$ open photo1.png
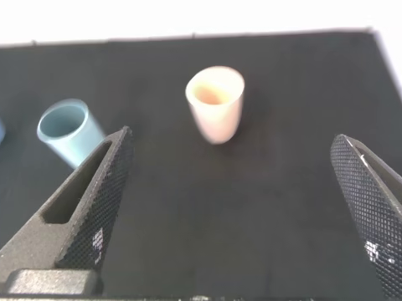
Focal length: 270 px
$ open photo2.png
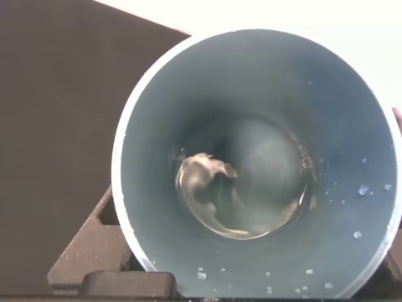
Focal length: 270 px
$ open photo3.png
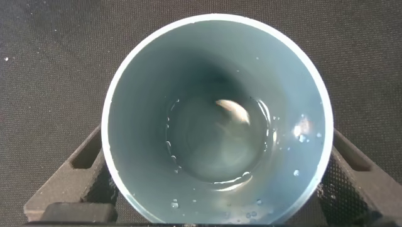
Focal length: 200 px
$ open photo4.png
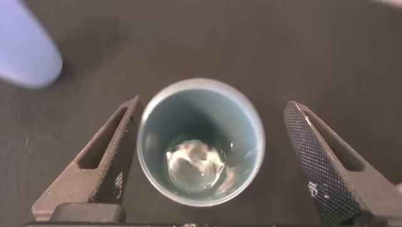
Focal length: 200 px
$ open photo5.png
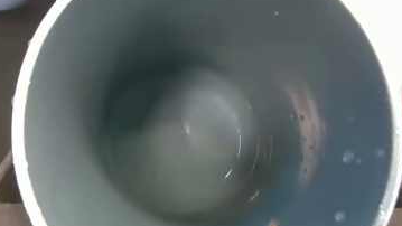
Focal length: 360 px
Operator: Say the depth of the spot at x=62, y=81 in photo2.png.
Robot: The camera depth at the spot at x=62, y=81 in photo2.png is 35.6 cm.
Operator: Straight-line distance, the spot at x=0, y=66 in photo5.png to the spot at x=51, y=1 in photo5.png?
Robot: The actual distance between the spot at x=0, y=66 in photo5.png and the spot at x=51, y=1 in photo5.png is close to 6.7 cm.
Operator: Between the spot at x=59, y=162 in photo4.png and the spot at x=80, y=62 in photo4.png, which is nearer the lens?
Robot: Of the two, the spot at x=80, y=62 in photo4.png and the spot at x=59, y=162 in photo4.png, the one nearest the camera is the spot at x=59, y=162 in photo4.png.
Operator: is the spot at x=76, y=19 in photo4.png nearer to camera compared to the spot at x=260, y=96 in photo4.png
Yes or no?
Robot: No.
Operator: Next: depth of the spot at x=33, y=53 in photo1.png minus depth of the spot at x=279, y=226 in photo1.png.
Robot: The depth gap between the spot at x=279, y=226 in photo1.png and the farther spot at x=33, y=53 in photo1.png is 29.4 cm.
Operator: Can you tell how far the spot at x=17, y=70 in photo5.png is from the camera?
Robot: The z-distance from the camera to the spot at x=17, y=70 in photo5.png is 25.0 cm.
